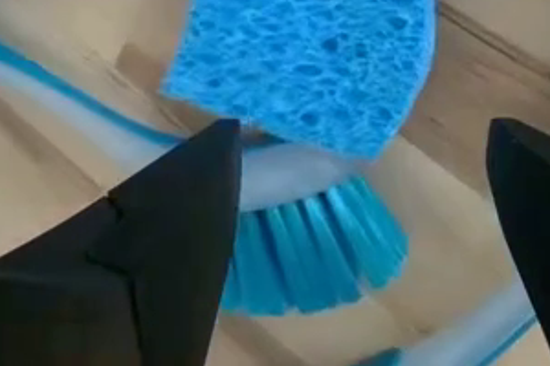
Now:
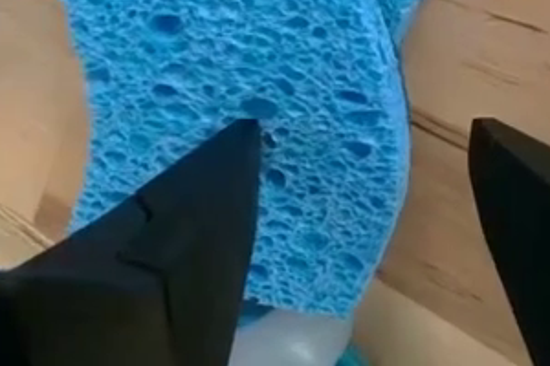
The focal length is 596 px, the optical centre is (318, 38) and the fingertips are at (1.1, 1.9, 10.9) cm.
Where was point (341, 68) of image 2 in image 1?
out of view
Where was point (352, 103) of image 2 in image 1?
out of view
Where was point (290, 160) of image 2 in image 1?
[344, 30]
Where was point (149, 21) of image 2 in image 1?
out of view
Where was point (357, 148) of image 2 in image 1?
[395, 22]
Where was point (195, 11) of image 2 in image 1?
out of view
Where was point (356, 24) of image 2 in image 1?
out of view
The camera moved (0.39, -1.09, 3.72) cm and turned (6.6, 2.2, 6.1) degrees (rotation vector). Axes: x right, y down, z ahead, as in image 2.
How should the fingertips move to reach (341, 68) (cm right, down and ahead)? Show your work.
Same point in image 1: out of view, so can't triangulate
Depth by eye ≈ 10.1 cm
Right of the camera = (x - centre x) × depth / focal length = (341 - 318) × 10.1 / 596 = 0.4 cm
Down from the camera = (y - centre y) × depth / focal length = (68 - 38) × 10.1 / 596 = 0.5 cm
From the fingertips = (right, down, depth) - fingertips = (0.4, 0.5, 10.1) - (1.1, 1.9, 10.9) = (-0.7, -1.4, -0.8) cm
Between the fingers? maybe
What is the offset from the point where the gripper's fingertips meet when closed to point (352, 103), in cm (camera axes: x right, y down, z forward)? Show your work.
Same point in image 1: out of view, so can't triangulate
Depth by eye ≈ 10.1 cm
Right of the camera = (x - centre x) × depth / focal length = (352 - 318) × 10.1 / 596 = 0.6 cm
Down from the camera = (y - centre y) × depth / focal length = (103 - 38) × 10.1 / 596 = 1.1 cm
From the fingertips = (right, down, depth) - fingertips = (0.6, 1.1, 10.1) - (1.1, 1.9, 10.9) = (-0.5, -0.8, -0.8) cm
Between the fingers? yes
